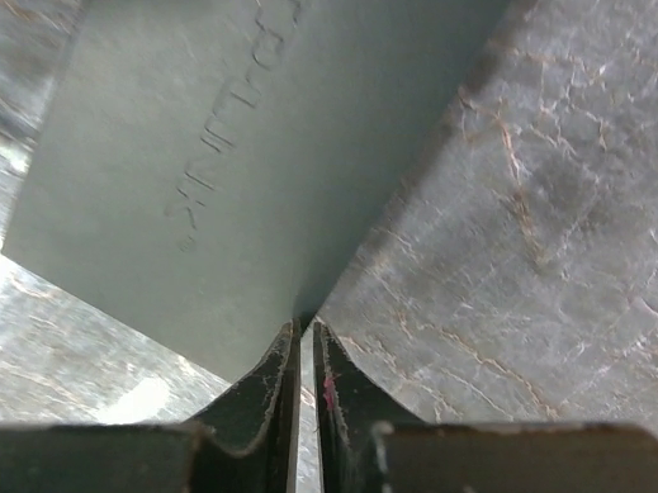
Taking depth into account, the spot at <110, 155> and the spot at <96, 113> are 1.2 cm apart.
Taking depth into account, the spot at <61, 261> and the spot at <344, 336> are 9.9 cm apart.
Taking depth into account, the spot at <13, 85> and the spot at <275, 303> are 11.7 cm apart.
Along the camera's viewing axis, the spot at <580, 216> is 16.4 cm out.
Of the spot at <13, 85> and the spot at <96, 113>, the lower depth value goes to the spot at <96, 113>.
